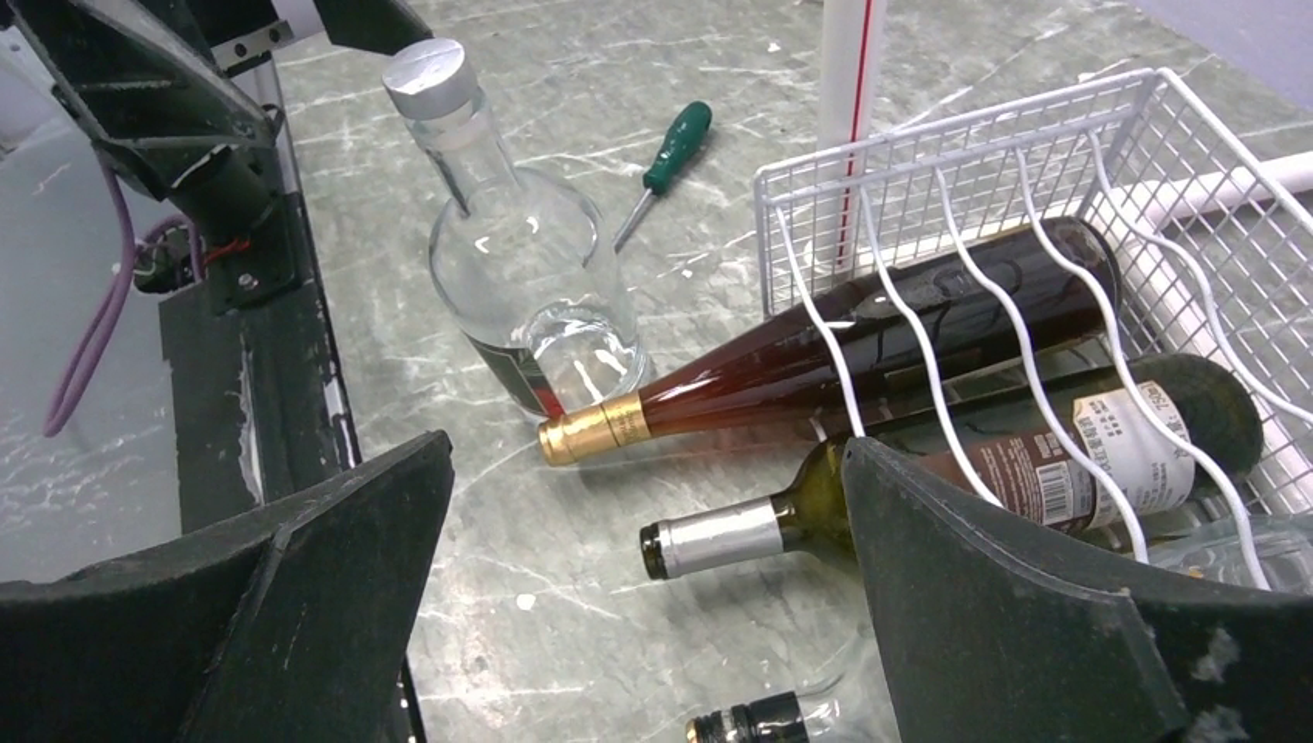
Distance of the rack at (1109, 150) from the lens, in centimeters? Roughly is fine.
Its depth is about 34 cm.

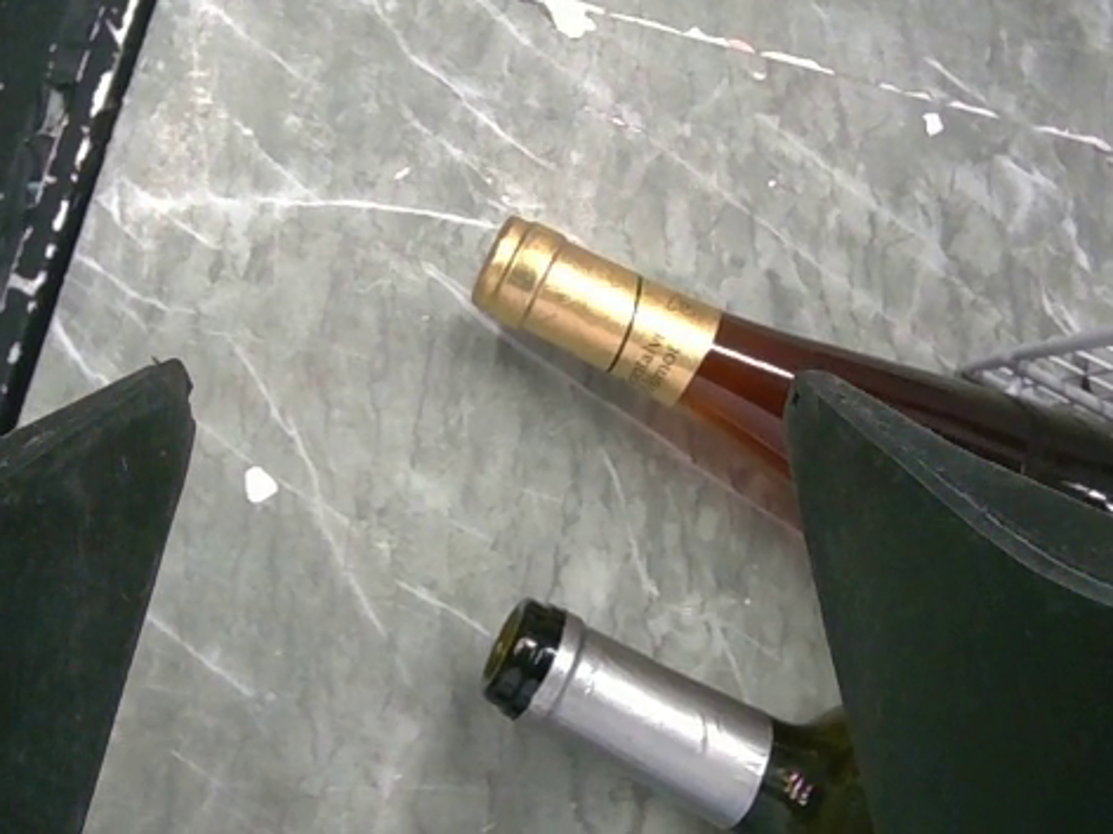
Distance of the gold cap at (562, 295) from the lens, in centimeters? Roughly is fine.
Its depth is about 27 cm.

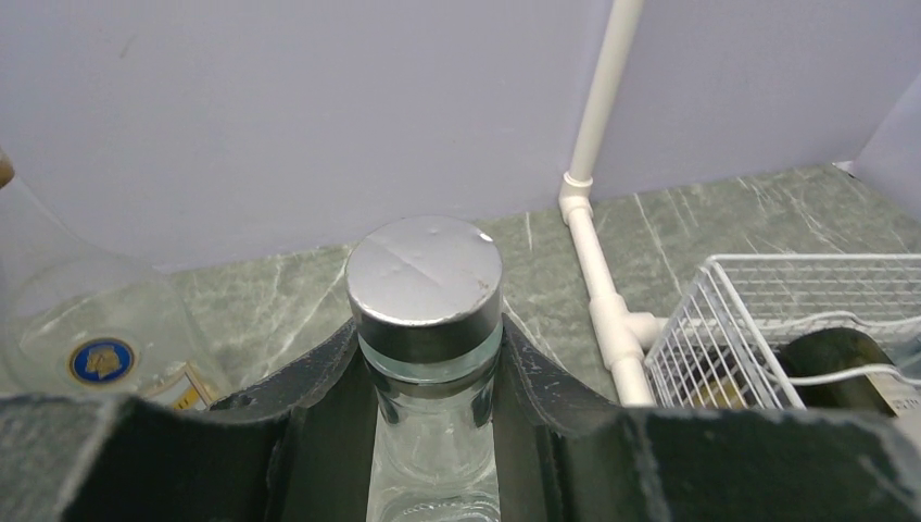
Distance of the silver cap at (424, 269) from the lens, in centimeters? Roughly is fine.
Its depth is about 10 cm.

